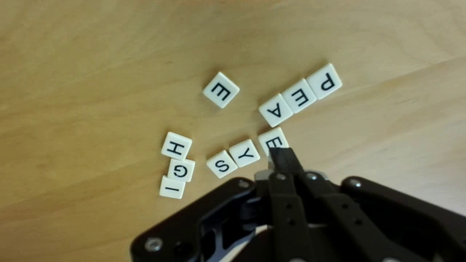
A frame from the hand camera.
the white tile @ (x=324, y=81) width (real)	2cm.
